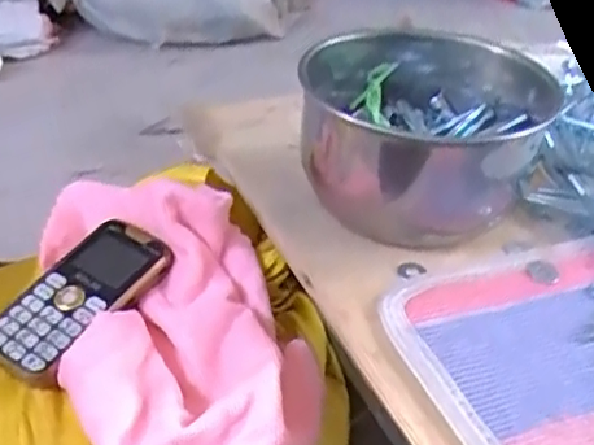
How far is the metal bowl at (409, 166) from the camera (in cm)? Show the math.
Endpoints: (302, 110), (560, 110)
Physical size: about 17.5 cm
Size in the image = 560 - 302 = 258 px
Focal length: about 770 px
Depth = focal length * physical size / size in the image = 770 * 17.5 / 258 = 52.2 cm
